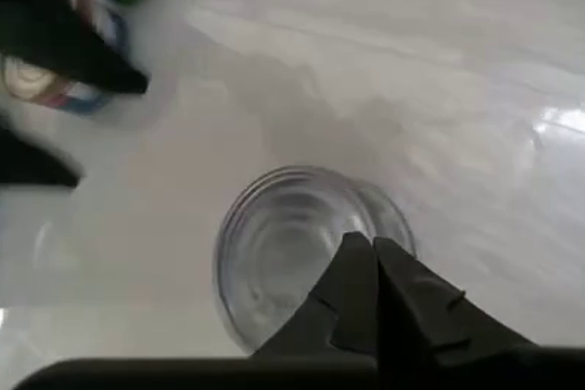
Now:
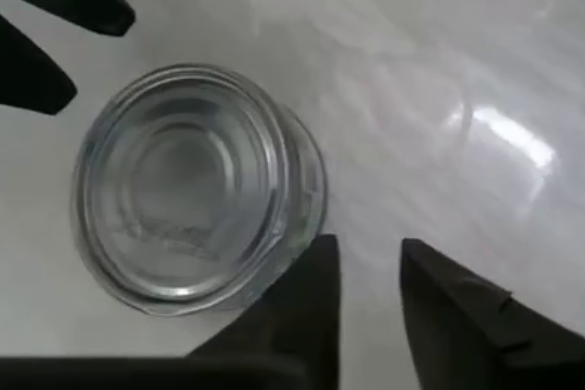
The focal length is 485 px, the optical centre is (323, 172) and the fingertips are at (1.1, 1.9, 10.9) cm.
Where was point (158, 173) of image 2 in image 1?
[277, 260]
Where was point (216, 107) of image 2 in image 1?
[311, 197]
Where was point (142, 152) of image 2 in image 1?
[260, 246]
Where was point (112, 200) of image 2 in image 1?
[246, 288]
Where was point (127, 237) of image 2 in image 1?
[263, 314]
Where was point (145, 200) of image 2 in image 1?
[271, 283]
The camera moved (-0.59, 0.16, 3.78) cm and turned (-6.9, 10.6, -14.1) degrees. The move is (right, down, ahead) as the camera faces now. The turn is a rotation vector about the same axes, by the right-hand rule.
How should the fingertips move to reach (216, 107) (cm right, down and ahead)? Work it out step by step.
In image 1: (311, 197)
Lens distortion: small
With the camera's turn undone = (311, 197) rotated by (6.9, -10.6, 14.1) degrees = (222, 124)
Disparity in y = 124 - 107 = 17 px
Pixels from centre = 124 - 172 = -48 px
Depth = (focal length · move down - pixels from centre · move ahead) / disparity = (485 · 0.16 - (-48) · 3.78) / 17 = (77.6 - (-181.44)) / 17 = 259.04 / 17 = 15.2 cm
Right of the camera = (x - centre x) · depth / focal length = (216 - 323) · 15.2 / 485 = -3.4 cm
Down from the camera = (y - centre y) · depth / focal length = (107 - 172) · 15.2 / 485 = -2.0 cm
Offset = (right, down, depth) - fingertips = (-3.4, -2.0, 15.2) - (1.1, 1.9, 10.9) = (-4.5, -3.9, 4.3) cm
Between the fingers? no
